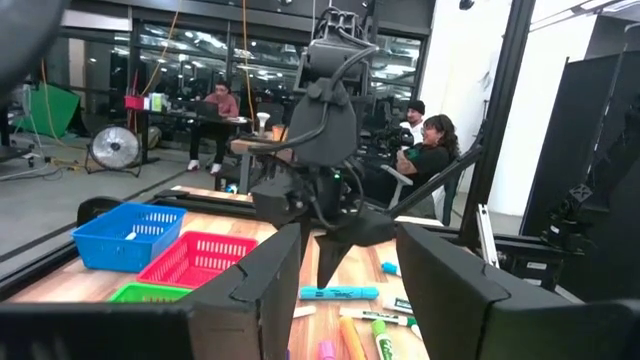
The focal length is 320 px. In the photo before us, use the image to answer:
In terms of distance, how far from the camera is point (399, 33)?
11.809 feet

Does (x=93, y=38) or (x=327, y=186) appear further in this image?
(x=93, y=38)

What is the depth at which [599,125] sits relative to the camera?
219.4cm

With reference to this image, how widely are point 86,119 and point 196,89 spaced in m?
1.42

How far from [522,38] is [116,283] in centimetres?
85.3

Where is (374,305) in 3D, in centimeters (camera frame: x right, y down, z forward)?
(7.7, 18.0, 47.6)

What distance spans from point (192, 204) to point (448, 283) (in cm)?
75.4

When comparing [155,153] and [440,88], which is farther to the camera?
[155,153]

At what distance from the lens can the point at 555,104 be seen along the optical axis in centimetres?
268.2

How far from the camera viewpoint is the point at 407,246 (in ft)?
0.32

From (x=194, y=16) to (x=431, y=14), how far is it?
277.5cm

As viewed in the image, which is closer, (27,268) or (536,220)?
(27,268)

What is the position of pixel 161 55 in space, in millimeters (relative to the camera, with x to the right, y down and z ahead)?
(-1959, -1562, 3924)

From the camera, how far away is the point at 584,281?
7.315 ft

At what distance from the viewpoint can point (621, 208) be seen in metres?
2.01

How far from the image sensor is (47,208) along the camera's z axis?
270.8cm

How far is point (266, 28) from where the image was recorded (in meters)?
3.95
